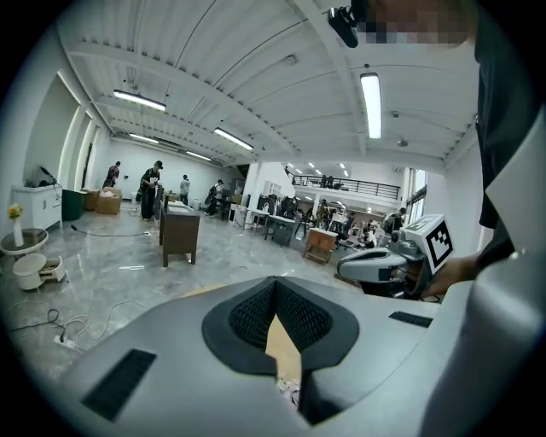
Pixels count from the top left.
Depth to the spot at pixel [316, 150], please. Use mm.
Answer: Depth: 3517 millimeters.
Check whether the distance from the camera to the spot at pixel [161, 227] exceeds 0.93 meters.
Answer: Yes.
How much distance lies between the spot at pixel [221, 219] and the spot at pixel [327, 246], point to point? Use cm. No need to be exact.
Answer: The distance is about 441 centimeters.
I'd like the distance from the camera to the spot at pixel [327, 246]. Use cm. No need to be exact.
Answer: 288 centimeters.
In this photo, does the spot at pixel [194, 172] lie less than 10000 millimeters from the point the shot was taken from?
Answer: Yes.
